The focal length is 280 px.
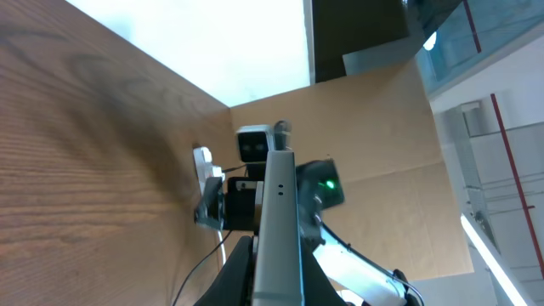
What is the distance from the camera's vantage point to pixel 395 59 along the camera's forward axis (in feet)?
3.53

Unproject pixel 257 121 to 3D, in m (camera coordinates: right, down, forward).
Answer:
(-0.072, -0.131, 1.159)

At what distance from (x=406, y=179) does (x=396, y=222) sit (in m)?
0.16

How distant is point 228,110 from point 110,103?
0.72m

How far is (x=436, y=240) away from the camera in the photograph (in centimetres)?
99.2

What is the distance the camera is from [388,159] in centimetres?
104.1

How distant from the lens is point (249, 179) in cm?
35.4

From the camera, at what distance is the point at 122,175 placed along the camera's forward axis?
45.1cm

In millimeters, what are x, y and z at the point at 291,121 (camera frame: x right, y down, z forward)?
(72, -128, 1128)

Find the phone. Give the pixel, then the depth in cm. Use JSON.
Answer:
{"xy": [280, 229], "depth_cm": 8.6}

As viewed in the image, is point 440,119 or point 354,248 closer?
point 354,248

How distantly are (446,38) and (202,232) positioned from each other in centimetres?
332.2

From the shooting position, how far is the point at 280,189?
100mm

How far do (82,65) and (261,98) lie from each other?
78.9cm

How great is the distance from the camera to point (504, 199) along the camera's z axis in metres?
2.67

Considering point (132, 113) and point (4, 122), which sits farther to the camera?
point (132, 113)

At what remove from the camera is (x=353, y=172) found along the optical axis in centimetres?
106.5

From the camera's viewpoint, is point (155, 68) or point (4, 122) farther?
point (155, 68)
